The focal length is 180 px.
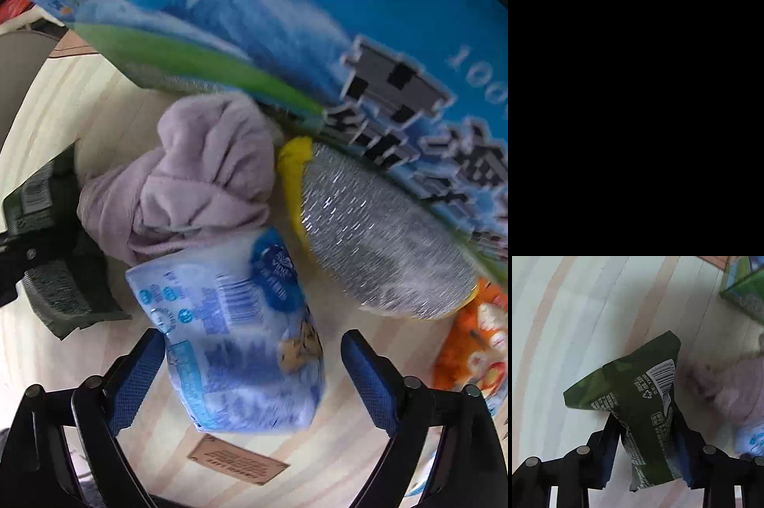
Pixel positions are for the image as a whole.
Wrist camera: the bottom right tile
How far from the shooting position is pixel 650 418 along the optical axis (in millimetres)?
95

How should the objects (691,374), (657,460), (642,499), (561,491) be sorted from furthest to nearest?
(642,499) > (691,374) > (657,460) > (561,491)

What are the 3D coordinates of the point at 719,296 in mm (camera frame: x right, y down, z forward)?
(63, -65, 114)

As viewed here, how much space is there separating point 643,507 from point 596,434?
0.116 metres

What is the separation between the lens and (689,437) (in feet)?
0.280

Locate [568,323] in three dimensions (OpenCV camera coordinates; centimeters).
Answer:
(-5.0, -4.1, 11.3)

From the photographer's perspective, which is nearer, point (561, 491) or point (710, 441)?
point (561, 491)

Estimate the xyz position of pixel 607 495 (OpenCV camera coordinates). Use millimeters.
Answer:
(-30, 110, 141)

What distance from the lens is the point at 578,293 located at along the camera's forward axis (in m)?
0.109

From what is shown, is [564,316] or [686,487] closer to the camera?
[564,316]

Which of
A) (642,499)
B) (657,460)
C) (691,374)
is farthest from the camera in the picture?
(642,499)

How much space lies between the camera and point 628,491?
0.464 ft

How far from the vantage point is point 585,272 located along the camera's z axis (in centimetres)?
10.6

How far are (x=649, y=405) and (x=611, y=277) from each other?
0.298 ft

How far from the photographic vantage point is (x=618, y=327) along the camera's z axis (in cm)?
11.6

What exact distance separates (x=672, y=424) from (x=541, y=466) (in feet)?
0.246

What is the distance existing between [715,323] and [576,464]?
12.6cm

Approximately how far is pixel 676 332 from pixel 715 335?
0.031 metres

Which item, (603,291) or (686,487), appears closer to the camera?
(603,291)

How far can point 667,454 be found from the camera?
0.102m

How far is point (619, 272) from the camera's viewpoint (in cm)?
10.7

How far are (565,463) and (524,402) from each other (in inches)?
3.32

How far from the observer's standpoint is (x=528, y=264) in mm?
101
